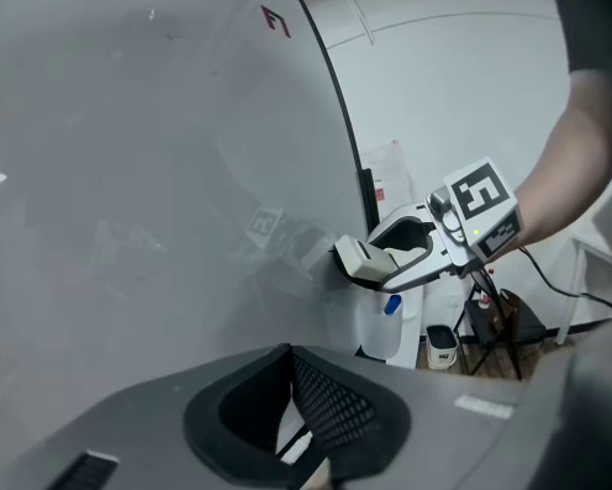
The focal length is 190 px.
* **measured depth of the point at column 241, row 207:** 5.5 inches
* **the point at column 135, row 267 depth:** 3.1 inches
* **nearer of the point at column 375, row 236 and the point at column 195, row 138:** the point at column 195, row 138
